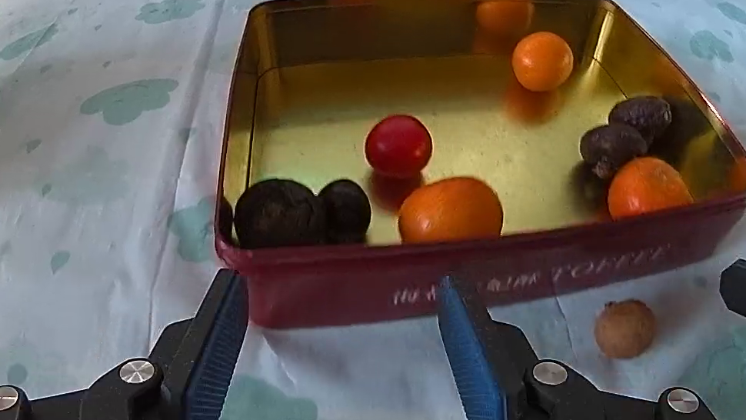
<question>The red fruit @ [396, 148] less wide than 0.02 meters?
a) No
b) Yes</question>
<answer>a</answer>
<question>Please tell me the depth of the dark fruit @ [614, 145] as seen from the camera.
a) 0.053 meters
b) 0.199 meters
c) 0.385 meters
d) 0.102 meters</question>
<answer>b</answer>
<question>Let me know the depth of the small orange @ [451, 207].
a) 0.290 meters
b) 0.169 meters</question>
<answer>b</answer>
